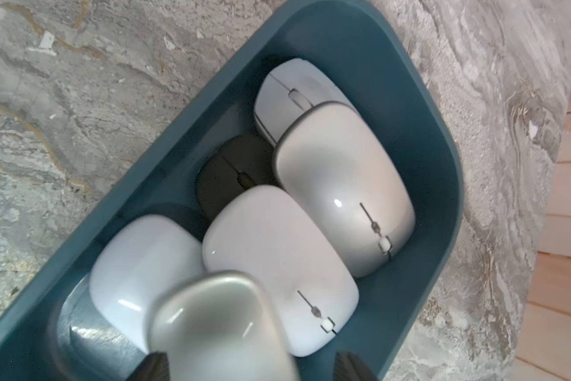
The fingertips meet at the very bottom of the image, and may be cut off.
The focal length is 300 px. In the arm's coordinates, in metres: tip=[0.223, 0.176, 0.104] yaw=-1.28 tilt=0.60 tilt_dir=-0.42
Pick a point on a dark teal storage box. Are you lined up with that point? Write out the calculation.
Dark teal storage box: at (441, 210)
Spot straight below the gripper: (191, 281)
Offset right in the image ≈ 0.151 m
Offset up in the image ≈ 0.041 m
Image right, in the arm's axes = (cos(yaw), sin(yaw)) = (cos(-1.28), sin(-1.28)) = (0.287, -0.958)
Image up, in the arm's axes = (-sin(yaw), cos(yaw)) = (0.958, 0.287)
Move = offset right * image right + offset up * image up = 0.151 * (0.287, -0.958) + 0.041 * (0.958, 0.287) = (0.083, -0.133) m
Target = tip + move = (0.223, 0.176) + (0.083, -0.133) = (0.306, 0.043) m
Distance to move = sqrt(0.083^2 + (-0.133)^2) = 0.157 m
Lined up (within 0.02 m)? 0.157 >= 0.02, so no
